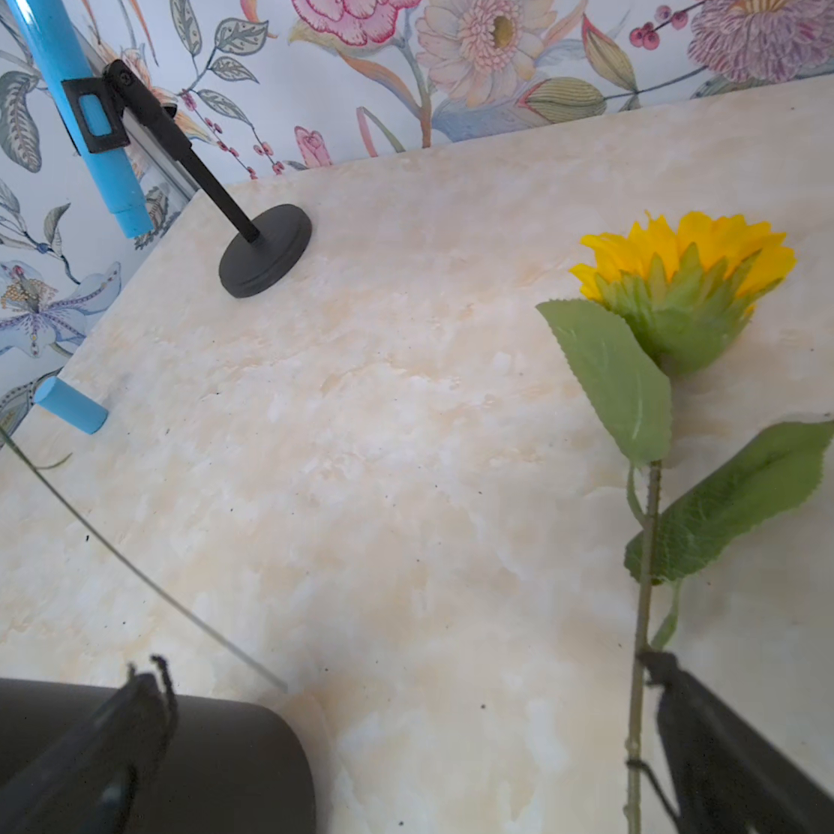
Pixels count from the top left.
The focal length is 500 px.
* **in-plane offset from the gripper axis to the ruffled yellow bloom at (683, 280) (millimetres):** 108 to the right and 46 up
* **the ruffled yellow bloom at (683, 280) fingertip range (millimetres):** 183
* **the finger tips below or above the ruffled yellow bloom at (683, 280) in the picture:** below
